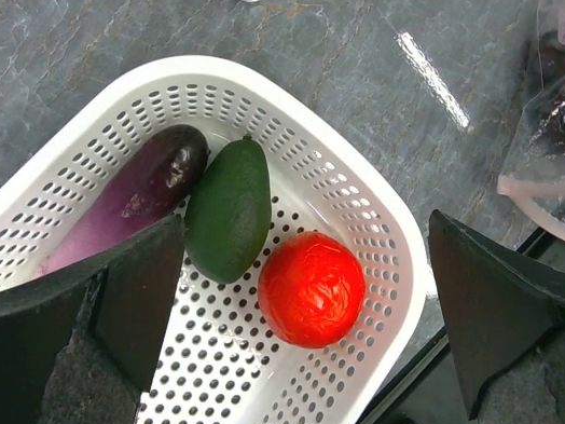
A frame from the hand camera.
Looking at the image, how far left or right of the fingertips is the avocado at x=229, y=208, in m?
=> Left by 0.05 m
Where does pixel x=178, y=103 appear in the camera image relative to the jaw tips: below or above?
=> Above
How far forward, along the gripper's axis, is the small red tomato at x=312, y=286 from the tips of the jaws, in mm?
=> About 37 mm
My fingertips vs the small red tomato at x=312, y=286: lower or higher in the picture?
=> Higher
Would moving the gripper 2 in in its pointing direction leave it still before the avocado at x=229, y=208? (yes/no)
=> Yes
